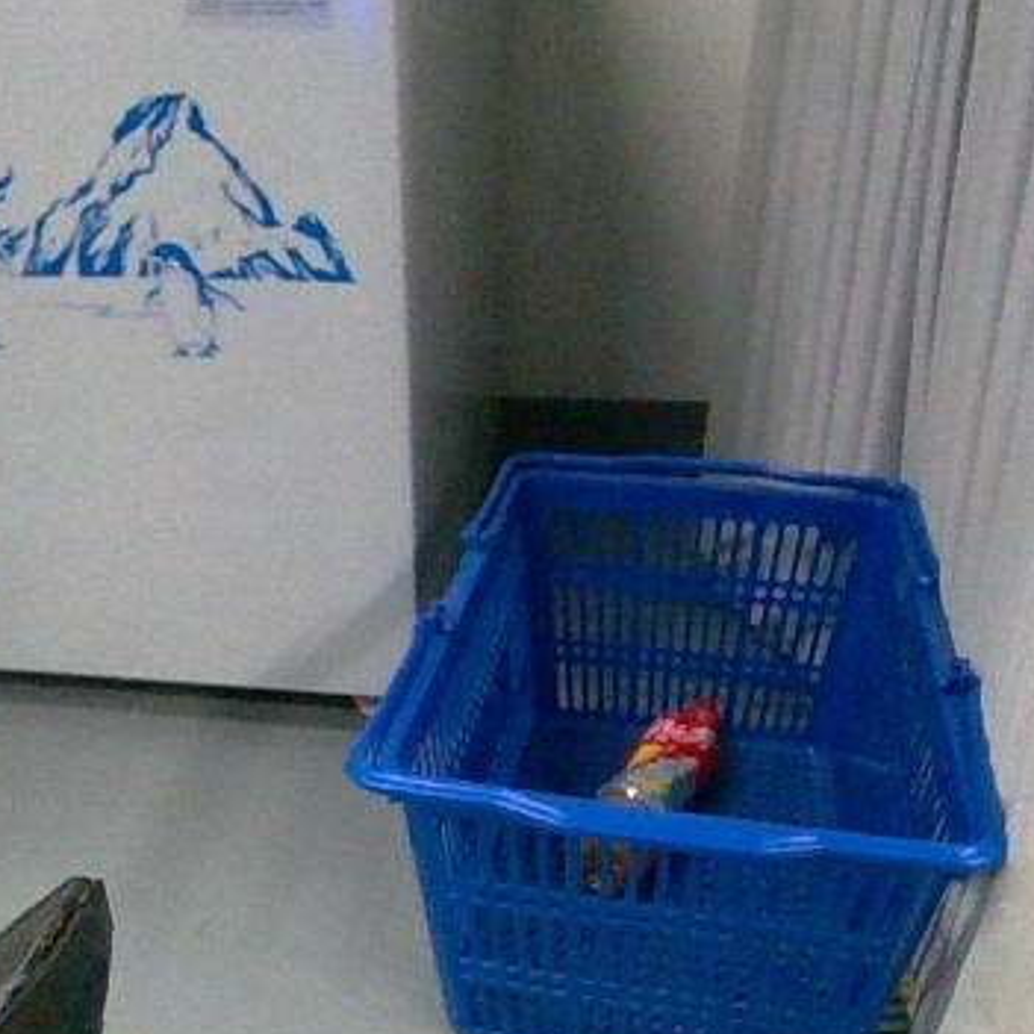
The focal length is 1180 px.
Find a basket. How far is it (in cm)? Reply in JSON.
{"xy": [676, 958], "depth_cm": 66.6}
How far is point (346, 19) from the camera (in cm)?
70.1
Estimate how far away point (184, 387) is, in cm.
84.9
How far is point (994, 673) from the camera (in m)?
0.609
